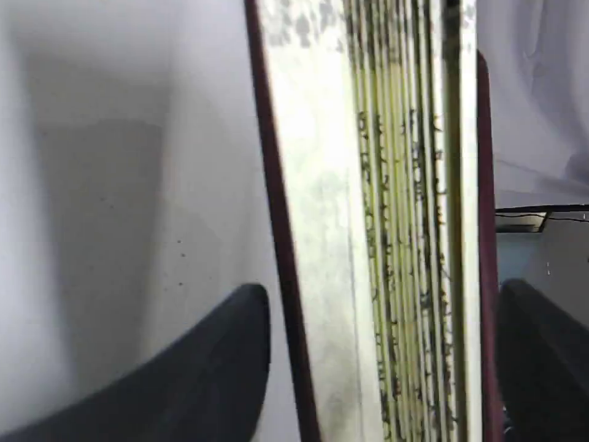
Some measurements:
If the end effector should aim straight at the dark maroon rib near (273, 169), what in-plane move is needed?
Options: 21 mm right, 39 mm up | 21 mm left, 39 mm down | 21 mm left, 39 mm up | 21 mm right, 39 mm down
21 mm left, 39 mm up
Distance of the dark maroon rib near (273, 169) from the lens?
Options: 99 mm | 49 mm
99 mm
